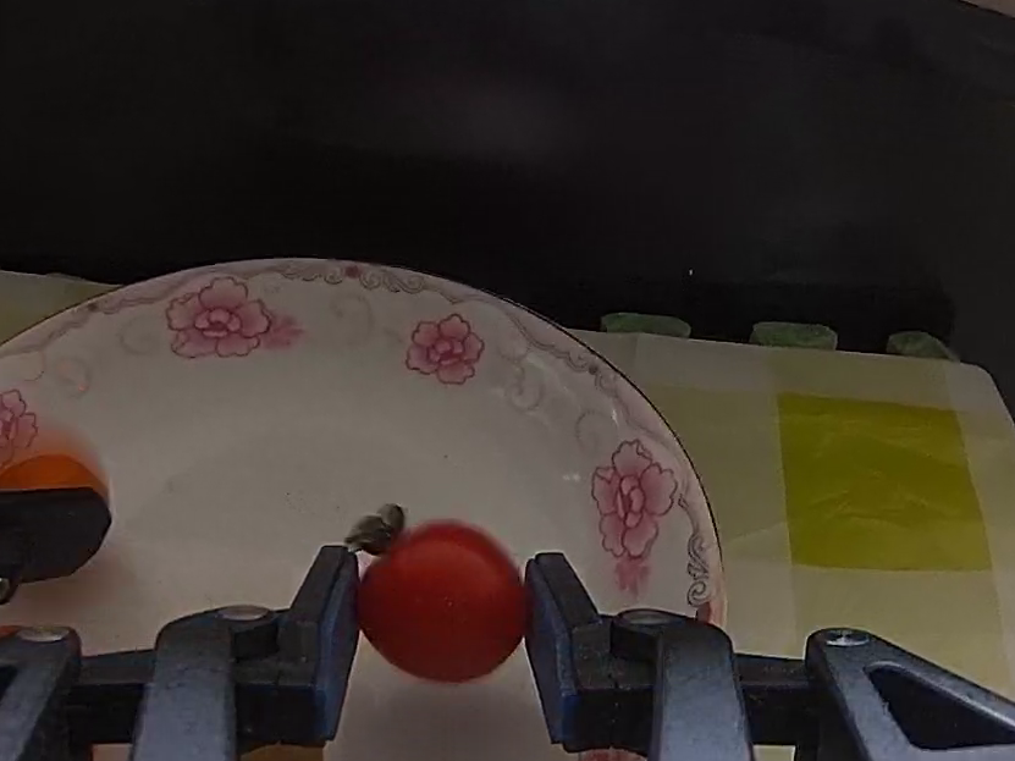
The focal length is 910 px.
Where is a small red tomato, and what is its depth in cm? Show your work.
Position in the image: (443, 602)
Edge pixels: (429, 521), (452, 683)
Span in the image = sqrt((452 - 429)^2 + (683 - 521)^2) = 164 px
Real span ≈ 2.5 cm
Distance = focal length * real span / span in the image = 910 * 2.5 / 164 = 13.9 cm
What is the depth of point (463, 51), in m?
0.225
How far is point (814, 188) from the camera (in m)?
0.237
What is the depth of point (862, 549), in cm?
20.3
